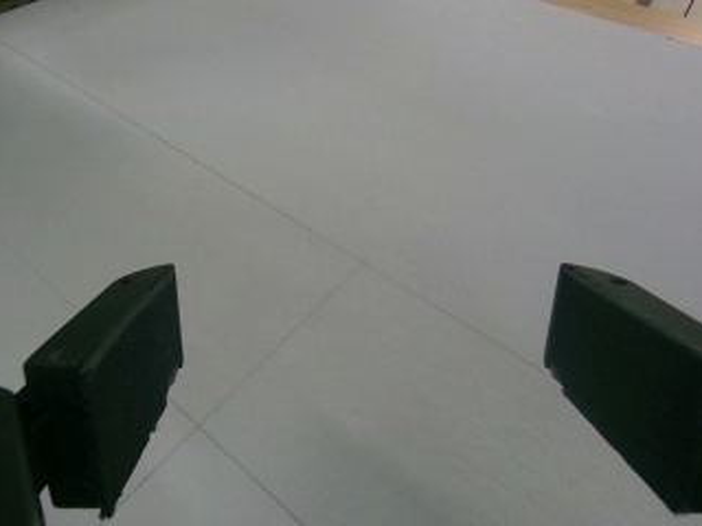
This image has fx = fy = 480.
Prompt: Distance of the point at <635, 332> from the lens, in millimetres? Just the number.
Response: 77

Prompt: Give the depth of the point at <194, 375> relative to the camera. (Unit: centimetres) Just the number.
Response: 16.9

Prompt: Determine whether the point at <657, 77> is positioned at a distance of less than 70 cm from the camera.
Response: Yes

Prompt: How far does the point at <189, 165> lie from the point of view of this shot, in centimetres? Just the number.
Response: 23.9

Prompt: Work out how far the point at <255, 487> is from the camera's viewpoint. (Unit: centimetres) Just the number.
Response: 14.7

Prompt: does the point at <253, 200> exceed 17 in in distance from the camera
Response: No

